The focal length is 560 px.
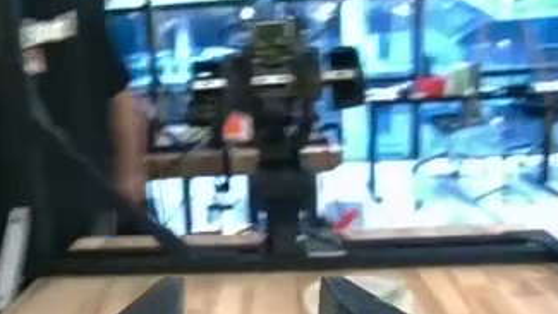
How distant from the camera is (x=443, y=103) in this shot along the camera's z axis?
14.961 feet

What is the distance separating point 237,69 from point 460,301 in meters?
0.373

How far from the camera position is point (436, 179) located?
4.494 meters

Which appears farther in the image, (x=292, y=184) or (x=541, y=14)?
(x=541, y=14)

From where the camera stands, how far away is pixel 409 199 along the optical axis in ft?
13.427

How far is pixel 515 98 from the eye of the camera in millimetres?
4557

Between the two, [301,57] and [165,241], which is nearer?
[301,57]

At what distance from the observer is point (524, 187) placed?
174.93 inches

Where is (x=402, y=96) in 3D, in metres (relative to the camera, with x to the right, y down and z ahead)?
(0.946, -0.457, 4.574)

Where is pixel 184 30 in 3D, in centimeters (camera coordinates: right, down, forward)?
(-77.3, -101.8, 456.0)

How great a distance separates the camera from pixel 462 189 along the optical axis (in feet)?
14.261

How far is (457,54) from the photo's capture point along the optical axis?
4.642m

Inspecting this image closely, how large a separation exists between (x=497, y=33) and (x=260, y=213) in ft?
14.135

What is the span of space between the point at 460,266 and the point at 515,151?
412.7cm

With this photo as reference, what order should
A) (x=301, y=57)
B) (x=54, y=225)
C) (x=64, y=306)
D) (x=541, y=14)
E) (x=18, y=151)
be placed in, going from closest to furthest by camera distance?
(x=301, y=57) → (x=64, y=306) → (x=18, y=151) → (x=54, y=225) → (x=541, y=14)

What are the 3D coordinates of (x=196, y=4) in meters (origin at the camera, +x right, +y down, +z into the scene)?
(-0.671, -1.213, 4.547)

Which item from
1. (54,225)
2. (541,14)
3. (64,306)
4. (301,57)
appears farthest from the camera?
(541,14)

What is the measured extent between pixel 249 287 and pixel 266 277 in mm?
41

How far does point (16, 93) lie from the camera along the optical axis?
2.372 feet

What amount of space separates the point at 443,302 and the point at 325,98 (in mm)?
281

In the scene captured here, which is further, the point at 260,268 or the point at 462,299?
the point at 260,268

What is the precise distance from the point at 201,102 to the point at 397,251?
371mm

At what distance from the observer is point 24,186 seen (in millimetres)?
746
